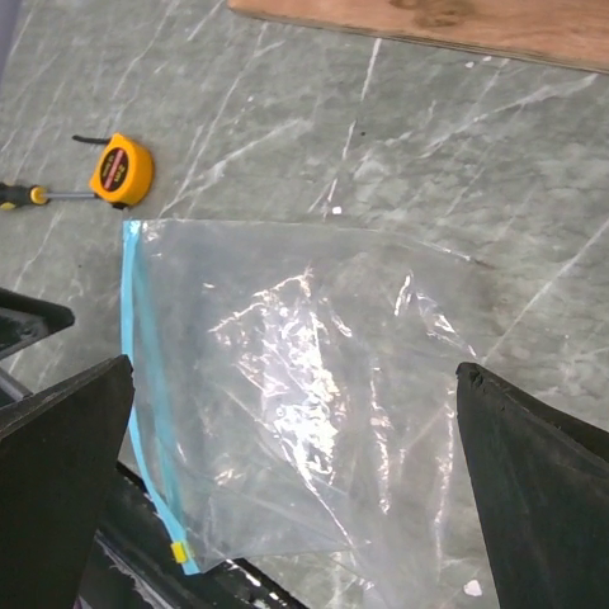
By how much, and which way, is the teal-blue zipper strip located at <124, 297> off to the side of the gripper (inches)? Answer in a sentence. The left-right offset of the teal-blue zipper strip located at <124, 297> with respect to the end effector is 5.2in to the left.
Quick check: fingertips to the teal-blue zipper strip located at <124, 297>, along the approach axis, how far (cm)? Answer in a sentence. Along the gripper's pointing direction, the teal-blue zipper strip located at <124, 297> lies ahead of the fingertips by 18.1cm.
